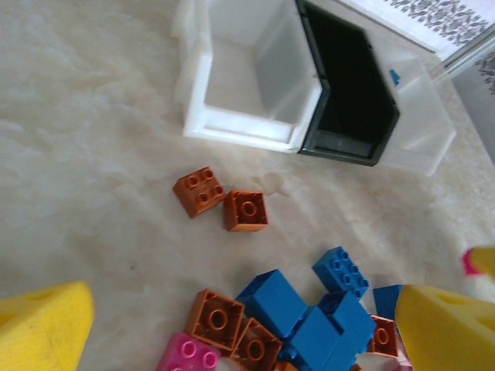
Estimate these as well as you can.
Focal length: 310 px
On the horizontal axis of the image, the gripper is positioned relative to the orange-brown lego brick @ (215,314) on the right.
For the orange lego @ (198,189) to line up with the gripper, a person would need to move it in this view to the right.
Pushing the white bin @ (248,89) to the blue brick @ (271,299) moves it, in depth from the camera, closer
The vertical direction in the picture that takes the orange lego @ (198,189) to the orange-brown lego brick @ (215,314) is down.
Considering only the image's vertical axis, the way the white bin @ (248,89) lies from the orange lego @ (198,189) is up.
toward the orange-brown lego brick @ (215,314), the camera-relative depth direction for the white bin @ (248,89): closer
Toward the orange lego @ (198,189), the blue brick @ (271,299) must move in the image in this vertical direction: up.
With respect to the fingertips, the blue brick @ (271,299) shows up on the right side of the frame.
